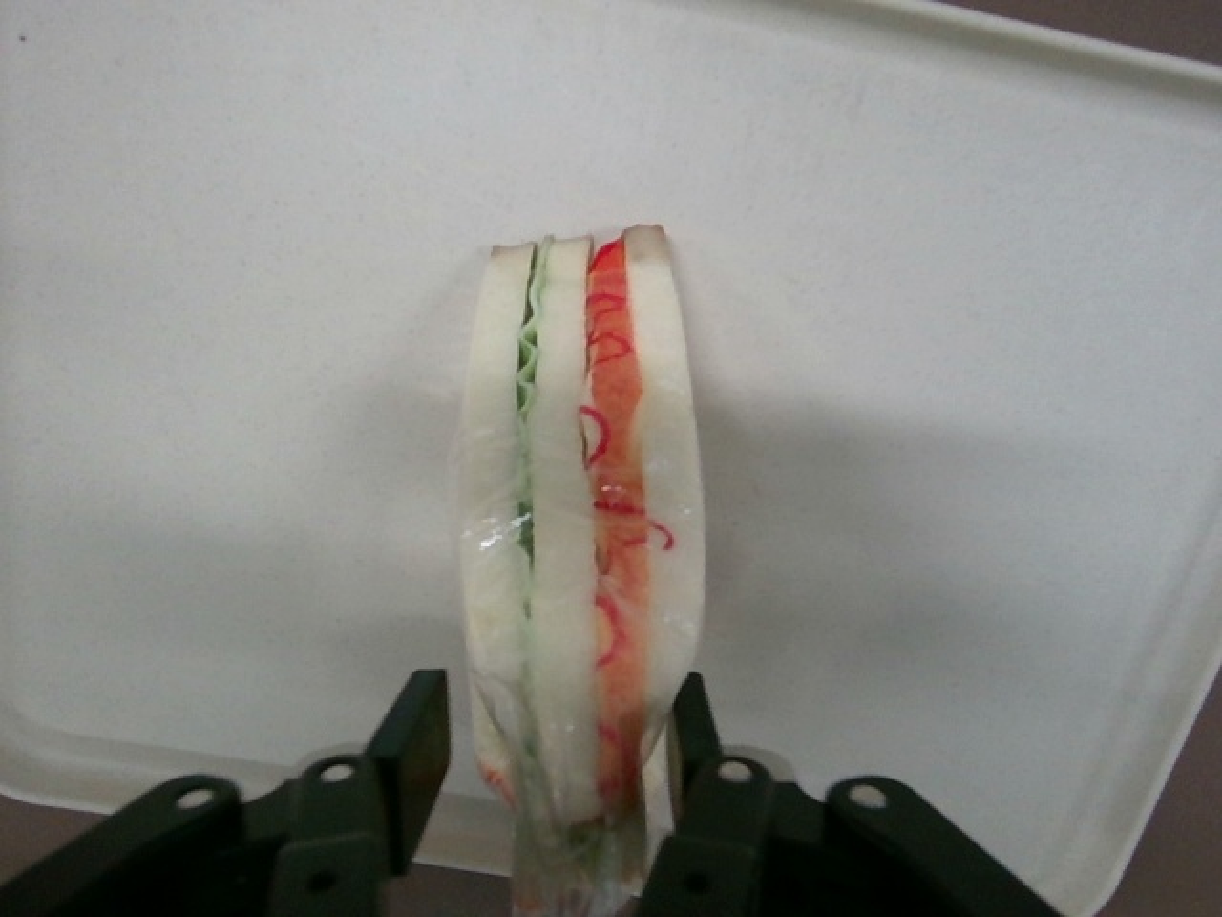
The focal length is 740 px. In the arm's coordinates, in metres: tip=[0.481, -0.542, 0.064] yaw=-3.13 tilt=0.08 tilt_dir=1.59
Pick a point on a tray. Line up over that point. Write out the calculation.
Tray: at (944, 218)
Going straight down, the gripper lands at: (561, 705)
Gap right in the image ≈ 0.100 m
Gap up in the image ≈ 0.106 m
Image right, in the arm's axes = (cos(yaw), sin(yaw)) = (cos(-3.13), sin(-3.13)) = (-1.000, -0.012)
Image up, in the arm's axes = (-sin(yaw), cos(yaw)) = (0.012, -1.000)
Move = gap right · image right + gap up · image up = 0.100 · (-1.000, -0.012) + 0.106 · (0.012, -1.000) = (-0.099, -0.107) m
Goal = tip + move = (0.481, -0.542) + (-0.099, -0.107) = (0.382, -0.649) m
Distance to move = √((-0.099)² + (-0.107)²) = 0.146 m
Lined up before moving (within 0.02 m)? 0.146 ≥ 0.02, so no
